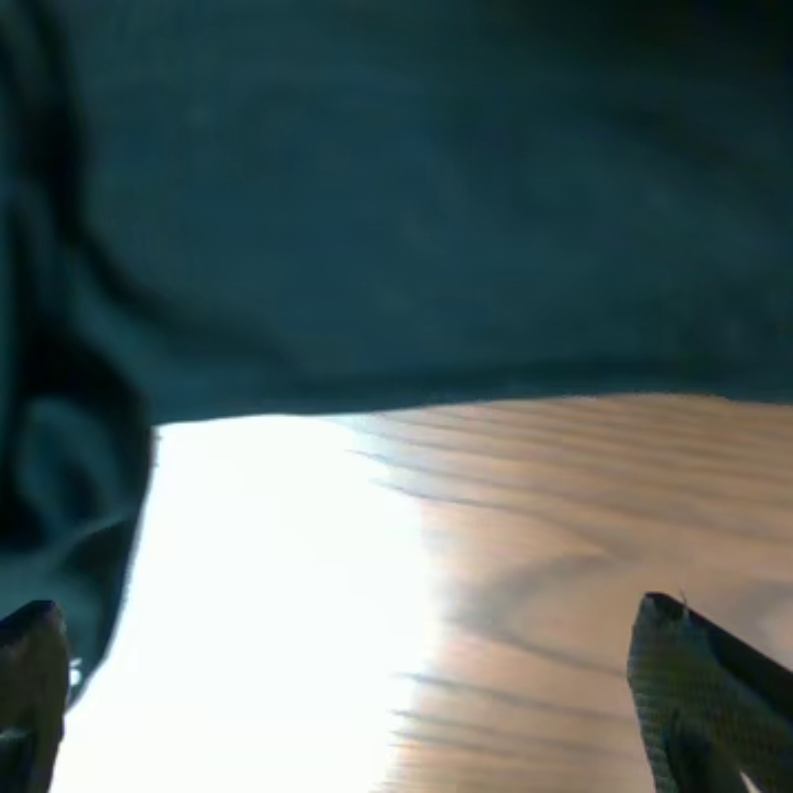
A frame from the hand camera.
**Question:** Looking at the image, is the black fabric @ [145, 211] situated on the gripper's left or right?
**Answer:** Left.

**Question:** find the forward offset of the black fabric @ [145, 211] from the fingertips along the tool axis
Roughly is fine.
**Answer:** Something like 7 in.

